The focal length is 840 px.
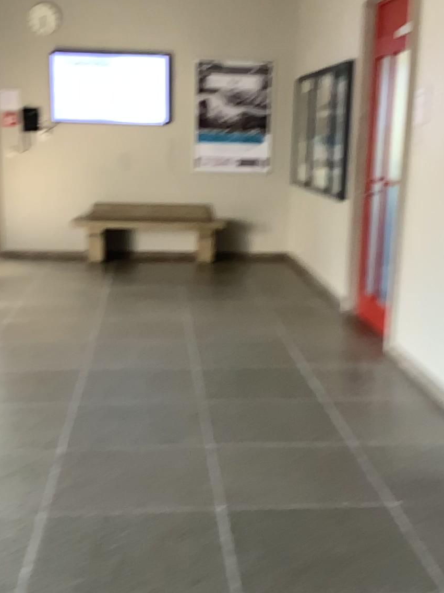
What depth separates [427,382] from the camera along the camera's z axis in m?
4.83

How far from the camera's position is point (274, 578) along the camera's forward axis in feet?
9.02

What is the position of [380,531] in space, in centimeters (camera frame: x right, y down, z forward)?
(59, 88, 309)

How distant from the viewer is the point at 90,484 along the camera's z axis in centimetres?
350

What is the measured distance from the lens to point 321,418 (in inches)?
172

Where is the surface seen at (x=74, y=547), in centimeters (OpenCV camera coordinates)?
(-52, 89, 294)

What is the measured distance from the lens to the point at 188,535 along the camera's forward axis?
3053mm

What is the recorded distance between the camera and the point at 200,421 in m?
4.30

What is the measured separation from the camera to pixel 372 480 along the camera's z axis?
3.57 metres

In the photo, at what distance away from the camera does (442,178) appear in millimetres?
4652

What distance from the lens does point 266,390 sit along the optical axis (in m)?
4.83
